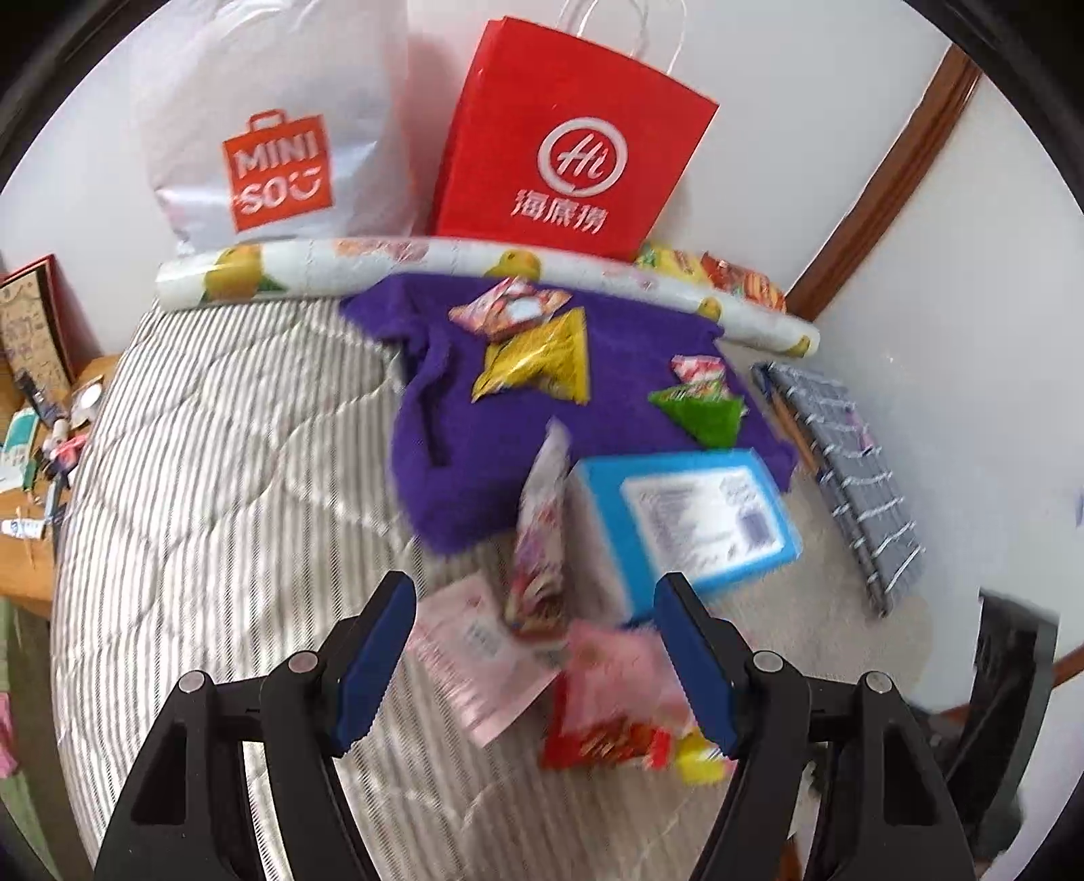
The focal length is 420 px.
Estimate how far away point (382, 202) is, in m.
0.287
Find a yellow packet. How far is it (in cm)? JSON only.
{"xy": [536, 360], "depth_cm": 27.7}
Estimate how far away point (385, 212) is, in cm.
29.9
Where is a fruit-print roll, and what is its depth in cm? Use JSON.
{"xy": [285, 268], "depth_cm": 26.1}
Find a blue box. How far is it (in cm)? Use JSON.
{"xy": [692, 519], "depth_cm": 22.1}
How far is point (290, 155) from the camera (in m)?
0.208
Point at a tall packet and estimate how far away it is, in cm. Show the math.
Location: (543, 543)
Endpoints: (534, 641), (537, 455)
Span in pixels = √((537 − 534)² + (641 − 455)²) = 186 px
Real span ≈ 10.0 cm
Depth = focal length × real span ÷ span in pixels = 420 × 10.0 ÷ 186 = 22.6 cm
